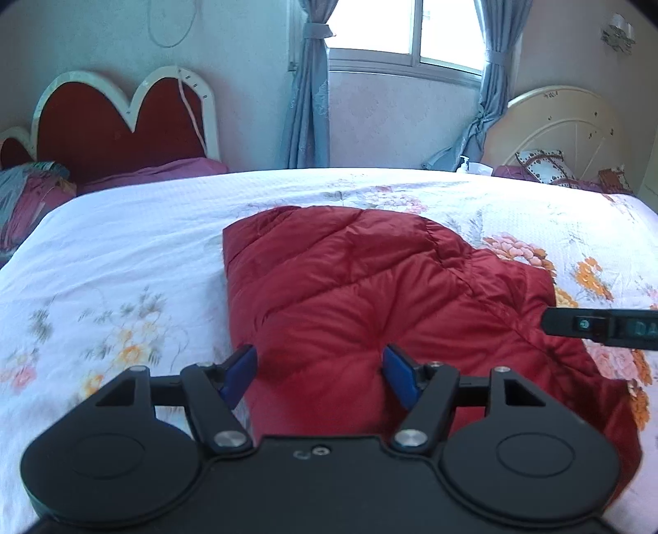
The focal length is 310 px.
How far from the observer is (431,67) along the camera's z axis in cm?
110.6

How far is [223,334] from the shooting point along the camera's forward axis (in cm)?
24.8

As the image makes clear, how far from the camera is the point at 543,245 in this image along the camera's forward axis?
364mm

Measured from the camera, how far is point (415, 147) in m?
1.346

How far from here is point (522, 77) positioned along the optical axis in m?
1.091

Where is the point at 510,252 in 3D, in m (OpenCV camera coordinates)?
(0.244, -0.035, 0.348)

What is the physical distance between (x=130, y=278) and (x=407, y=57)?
1403 mm

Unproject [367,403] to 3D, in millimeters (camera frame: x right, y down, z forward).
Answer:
(19, 52, 122)

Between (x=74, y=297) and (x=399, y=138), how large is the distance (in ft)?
4.629

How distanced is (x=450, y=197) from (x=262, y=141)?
3.369ft

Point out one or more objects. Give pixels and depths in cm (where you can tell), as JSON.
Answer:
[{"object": "heart-shaped red headboard", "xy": [119, 123], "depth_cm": 102.1}, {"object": "floral quilt", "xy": [123, 255], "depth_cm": 32.6}, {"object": "window", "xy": [411, 29]}]

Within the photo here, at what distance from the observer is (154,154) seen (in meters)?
1.154

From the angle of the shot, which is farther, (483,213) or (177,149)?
(177,149)

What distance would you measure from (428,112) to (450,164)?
0.268 meters

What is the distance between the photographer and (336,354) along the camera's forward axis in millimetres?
139

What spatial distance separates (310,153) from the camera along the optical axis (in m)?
1.173

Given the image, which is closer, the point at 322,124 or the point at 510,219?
the point at 510,219

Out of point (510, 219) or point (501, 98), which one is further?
point (501, 98)
